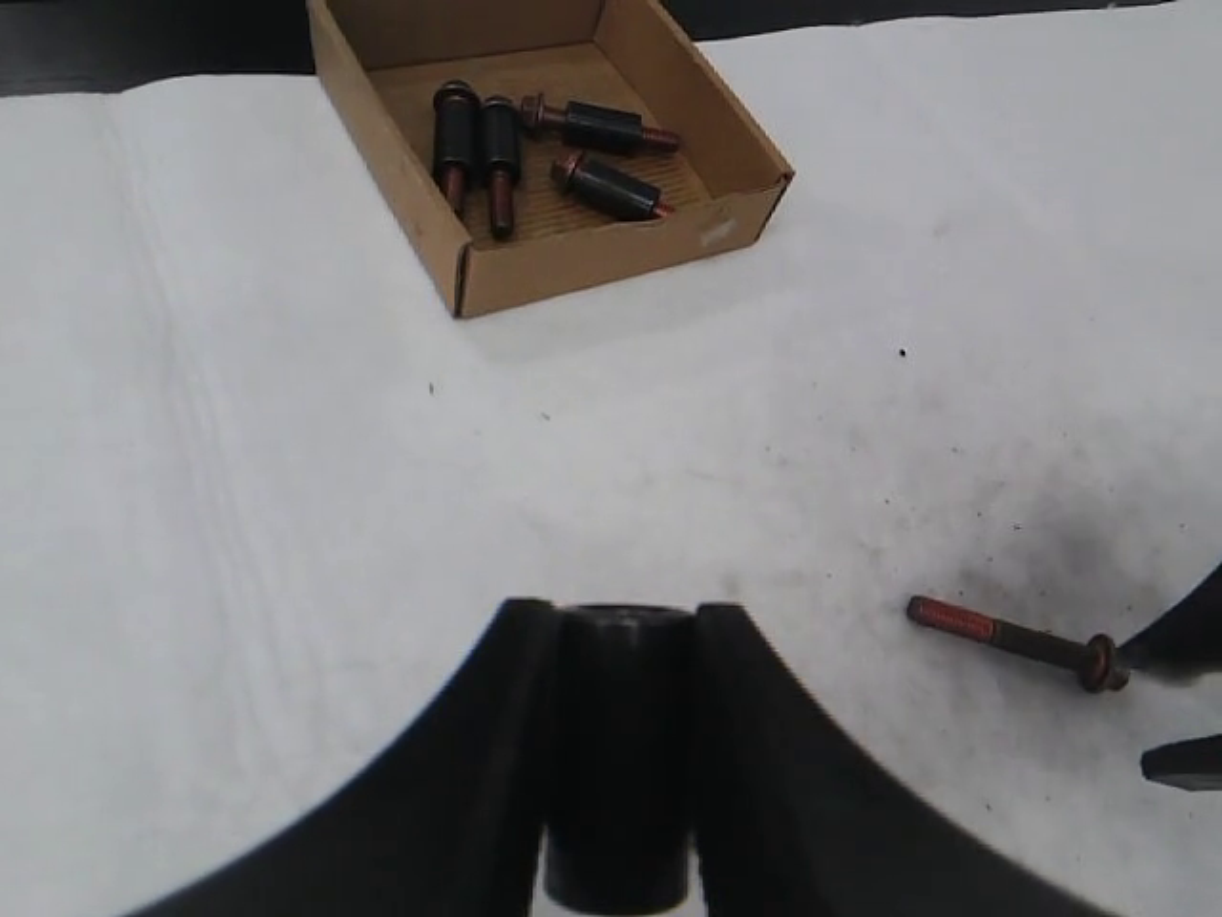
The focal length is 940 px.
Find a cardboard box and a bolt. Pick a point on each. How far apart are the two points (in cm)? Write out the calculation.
Cardboard box: at (384, 52), depth ≈ 43.1 cm
Bolt: at (587, 125), depth ≈ 42.6 cm
Gap in the image plane ≈ 9.8 cm
Depth gap = 43.1 - 42.6 = 0.5 cm
Straight-line distance = sqrt(gap in the image plane^2 + depth gap^2) = sqrt(9.8^2 + 0.5^2) = 9.8 cm
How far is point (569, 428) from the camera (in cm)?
34.5
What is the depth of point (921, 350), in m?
0.41
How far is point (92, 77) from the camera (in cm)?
39.3
